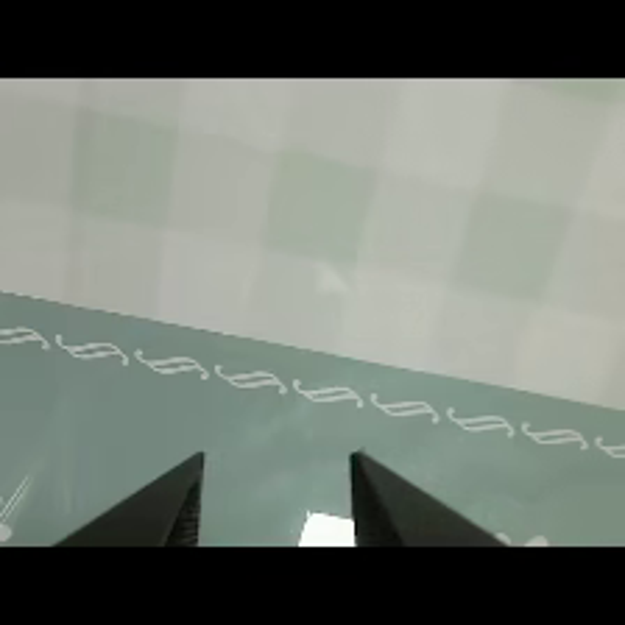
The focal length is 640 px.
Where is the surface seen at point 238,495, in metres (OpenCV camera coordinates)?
(-0.016, 0.074, 0.321)

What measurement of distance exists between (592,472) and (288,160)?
21.3cm

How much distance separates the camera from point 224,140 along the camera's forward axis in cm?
25.7

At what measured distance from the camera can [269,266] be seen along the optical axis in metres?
0.278

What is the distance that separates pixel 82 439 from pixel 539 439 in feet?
0.728

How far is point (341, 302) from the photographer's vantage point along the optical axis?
28.4cm

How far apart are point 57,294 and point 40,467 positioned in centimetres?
9.1

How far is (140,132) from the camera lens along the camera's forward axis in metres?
0.256

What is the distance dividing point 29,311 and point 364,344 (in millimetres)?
151

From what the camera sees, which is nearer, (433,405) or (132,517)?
(132,517)

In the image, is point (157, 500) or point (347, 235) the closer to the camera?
point (157, 500)

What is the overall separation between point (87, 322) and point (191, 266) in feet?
0.178

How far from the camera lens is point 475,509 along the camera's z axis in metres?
0.326

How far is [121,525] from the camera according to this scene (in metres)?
0.139

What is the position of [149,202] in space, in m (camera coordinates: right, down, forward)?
(-0.051, -0.061, 0.267)

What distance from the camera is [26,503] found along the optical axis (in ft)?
1.055

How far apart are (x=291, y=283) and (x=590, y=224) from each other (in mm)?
128

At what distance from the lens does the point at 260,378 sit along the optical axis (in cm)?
29.8

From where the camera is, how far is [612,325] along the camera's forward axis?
11.32 inches

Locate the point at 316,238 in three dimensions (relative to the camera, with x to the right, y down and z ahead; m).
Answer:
(0.019, -0.047, 0.273)

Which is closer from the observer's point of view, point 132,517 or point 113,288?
point 132,517
